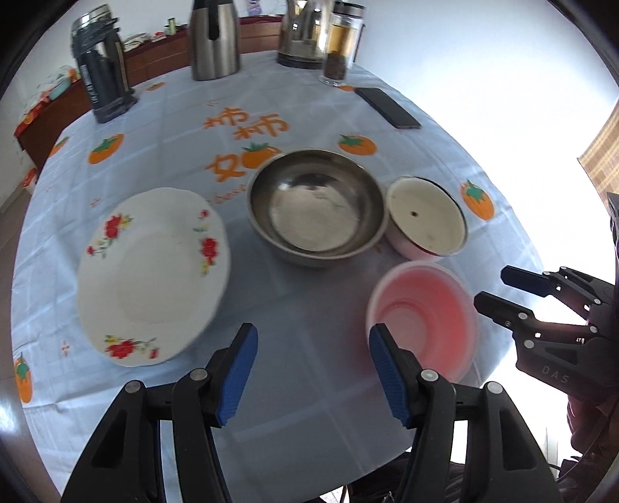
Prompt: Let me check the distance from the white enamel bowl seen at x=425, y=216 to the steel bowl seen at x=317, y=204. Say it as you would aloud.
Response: six inches

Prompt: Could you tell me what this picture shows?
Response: Black robotic grippers reach toward a table with a light cloth printed with orange fruit, holding a floral plate, several bowls, a phone and some flasks.

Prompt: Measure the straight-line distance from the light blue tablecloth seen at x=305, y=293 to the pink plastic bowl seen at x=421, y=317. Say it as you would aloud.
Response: five inches

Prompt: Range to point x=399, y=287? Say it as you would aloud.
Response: eight inches

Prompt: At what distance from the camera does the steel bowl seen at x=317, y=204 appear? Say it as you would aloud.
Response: nine inches

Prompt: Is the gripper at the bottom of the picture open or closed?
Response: It's open.

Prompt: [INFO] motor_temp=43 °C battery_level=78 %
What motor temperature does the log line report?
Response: The log line reports a motor temperature of 43 °C.

